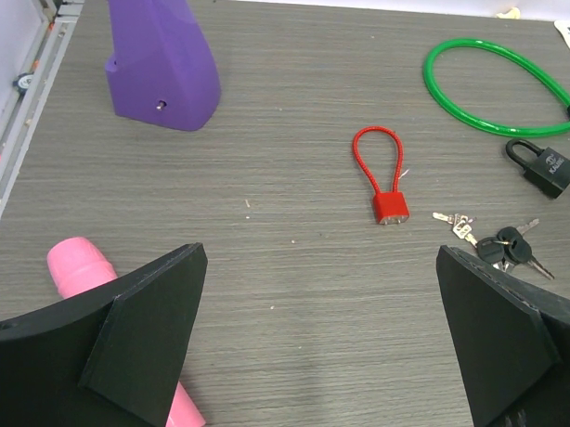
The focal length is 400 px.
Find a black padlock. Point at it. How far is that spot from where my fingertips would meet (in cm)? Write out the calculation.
Where the fingertips would meet: at (319, 254), depth ≈ 14.9 cm
Black padlock: at (552, 171), depth ≈ 48.2 cm
Ahead = object depth − fingertip depth = 48.2 − 14.9 = 33.3 cm
Right of the fingertips ≈ 27.5 cm
Down from the fingertips ≈ -5.9 cm
Distance = √(ahead² + right² + down²) = √(33.3² + 27.5² + (-5.9)²) = 43.6 cm
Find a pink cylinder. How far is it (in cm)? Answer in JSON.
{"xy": [80, 266], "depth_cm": 34.3}
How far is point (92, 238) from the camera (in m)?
0.399
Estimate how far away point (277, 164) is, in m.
0.471
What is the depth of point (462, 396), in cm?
36.3
